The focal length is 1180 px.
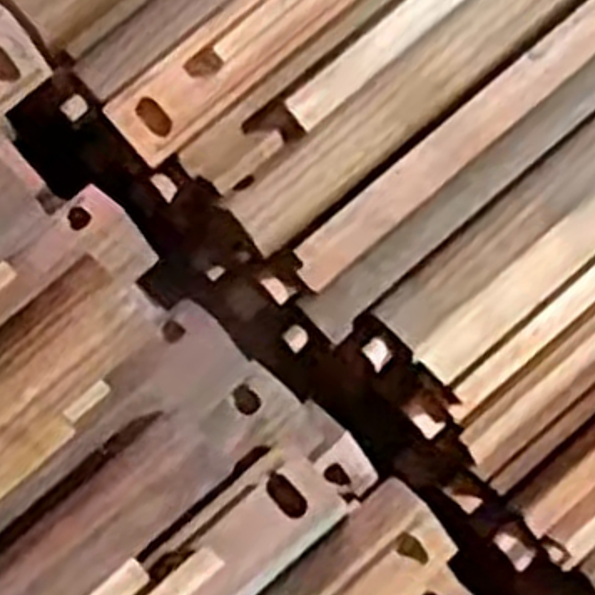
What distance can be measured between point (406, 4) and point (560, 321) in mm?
230

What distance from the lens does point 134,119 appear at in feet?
2.421

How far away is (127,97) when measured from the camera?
28.99 inches

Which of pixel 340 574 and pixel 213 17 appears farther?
pixel 213 17

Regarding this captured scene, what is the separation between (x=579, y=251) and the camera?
78.4cm

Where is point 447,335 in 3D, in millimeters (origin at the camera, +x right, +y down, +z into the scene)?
(96, 24, 771)

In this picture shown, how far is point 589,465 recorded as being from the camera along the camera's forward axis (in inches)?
30.40

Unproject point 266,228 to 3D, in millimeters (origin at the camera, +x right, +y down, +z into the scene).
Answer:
(-20, -44, 737)

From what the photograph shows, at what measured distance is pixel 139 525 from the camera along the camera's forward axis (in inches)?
24.50

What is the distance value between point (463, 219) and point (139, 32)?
25.1 centimetres

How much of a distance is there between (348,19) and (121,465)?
0.337 metres

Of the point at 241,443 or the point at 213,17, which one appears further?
the point at 213,17

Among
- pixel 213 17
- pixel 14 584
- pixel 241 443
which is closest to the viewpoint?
pixel 14 584

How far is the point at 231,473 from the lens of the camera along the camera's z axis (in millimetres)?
668

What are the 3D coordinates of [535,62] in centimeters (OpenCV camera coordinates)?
(15.5, -15.4, 78.3)

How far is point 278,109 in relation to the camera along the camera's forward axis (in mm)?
771

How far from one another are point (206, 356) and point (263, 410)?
4.6cm

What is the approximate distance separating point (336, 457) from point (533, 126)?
268 millimetres

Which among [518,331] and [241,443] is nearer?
[241,443]

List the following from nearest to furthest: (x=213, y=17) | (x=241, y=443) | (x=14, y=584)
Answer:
(x=14, y=584) < (x=241, y=443) < (x=213, y=17)

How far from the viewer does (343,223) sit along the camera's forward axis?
761 millimetres

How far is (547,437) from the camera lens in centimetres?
79.1

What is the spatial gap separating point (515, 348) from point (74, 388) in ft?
0.977
